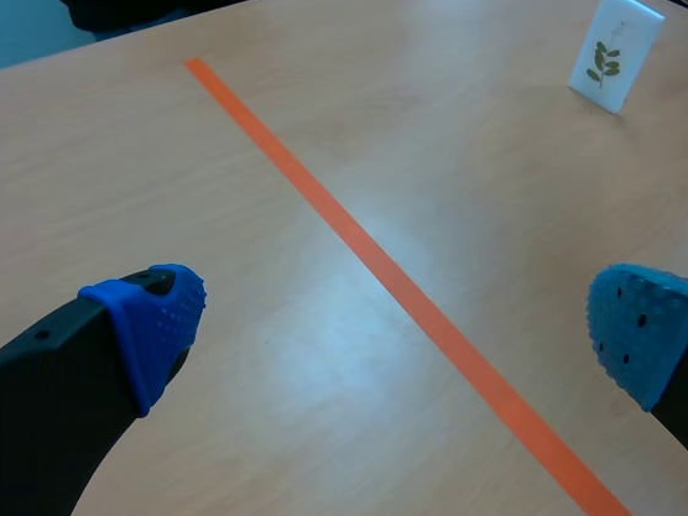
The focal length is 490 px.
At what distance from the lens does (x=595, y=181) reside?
0.394 meters

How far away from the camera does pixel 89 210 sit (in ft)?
1.238

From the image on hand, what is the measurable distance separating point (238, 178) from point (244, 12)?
0.254 meters

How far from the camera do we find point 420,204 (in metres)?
0.379

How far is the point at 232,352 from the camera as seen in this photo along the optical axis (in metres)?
0.308

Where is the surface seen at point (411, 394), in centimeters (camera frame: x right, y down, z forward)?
(4.1, 8.2, 29.0)

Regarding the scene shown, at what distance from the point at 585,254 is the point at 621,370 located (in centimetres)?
28.0

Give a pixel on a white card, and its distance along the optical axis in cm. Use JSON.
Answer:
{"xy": [614, 48], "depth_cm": 43.3}

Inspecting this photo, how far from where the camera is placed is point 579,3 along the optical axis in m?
0.567

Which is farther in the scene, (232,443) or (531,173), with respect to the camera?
(531,173)

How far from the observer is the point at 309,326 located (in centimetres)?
31.8

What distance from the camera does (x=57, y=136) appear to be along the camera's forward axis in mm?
428

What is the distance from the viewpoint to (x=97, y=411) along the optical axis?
8.1cm

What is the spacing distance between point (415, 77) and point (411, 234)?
0.195 m

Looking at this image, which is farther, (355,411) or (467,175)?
(467,175)

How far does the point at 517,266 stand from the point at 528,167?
4.13 inches

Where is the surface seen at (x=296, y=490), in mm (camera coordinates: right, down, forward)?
(-26, 125, 259)

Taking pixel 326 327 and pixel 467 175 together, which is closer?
pixel 326 327
